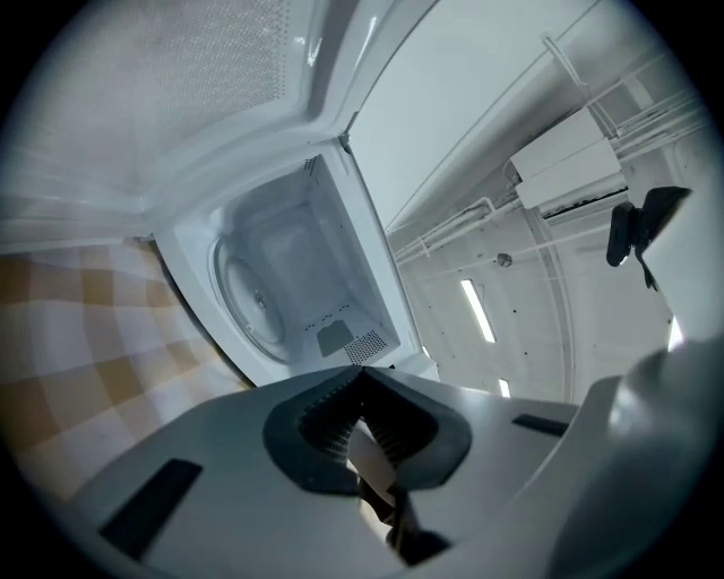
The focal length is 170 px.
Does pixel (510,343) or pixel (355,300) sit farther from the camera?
Pixel (510,343), by depth.
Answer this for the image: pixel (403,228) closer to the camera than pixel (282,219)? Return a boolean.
False
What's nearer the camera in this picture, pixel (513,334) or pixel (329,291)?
Going with pixel (329,291).
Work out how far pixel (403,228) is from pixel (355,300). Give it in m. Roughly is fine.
It comes to 3.1 metres.
